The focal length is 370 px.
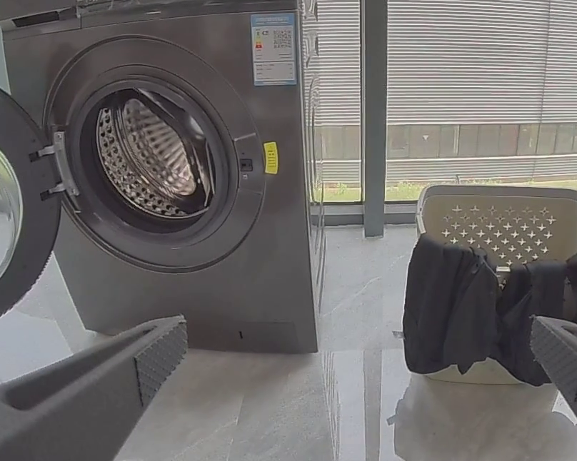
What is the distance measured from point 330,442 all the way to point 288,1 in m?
0.750

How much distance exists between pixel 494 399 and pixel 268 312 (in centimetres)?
48.6

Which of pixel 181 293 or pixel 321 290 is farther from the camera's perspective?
pixel 321 290

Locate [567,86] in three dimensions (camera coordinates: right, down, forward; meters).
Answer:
(0.987, -0.469, 1.014)

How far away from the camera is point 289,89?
21.09 inches

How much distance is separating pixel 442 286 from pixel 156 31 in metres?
0.604

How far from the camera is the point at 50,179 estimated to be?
65.0 centimetres

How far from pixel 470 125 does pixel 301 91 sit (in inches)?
34.52

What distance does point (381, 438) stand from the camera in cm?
65.3

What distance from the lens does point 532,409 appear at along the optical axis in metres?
0.625

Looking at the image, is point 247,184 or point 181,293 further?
point 181,293

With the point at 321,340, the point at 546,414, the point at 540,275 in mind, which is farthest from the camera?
the point at 321,340

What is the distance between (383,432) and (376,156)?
2.462ft

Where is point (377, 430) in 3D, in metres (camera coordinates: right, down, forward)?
(0.153, 0.383, 0.670)

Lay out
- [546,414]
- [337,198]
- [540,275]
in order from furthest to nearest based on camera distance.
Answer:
[337,198]
[546,414]
[540,275]

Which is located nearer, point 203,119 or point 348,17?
point 203,119

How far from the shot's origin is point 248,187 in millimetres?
637

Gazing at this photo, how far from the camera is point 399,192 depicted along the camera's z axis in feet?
4.322

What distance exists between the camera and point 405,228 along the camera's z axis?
1.278 metres

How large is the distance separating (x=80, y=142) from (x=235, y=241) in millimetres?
346

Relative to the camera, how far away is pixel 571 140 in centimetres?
111.9

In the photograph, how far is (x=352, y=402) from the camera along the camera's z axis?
73.0 centimetres

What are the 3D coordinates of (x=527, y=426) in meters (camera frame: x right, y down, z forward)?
(0.425, 0.398, 0.599)
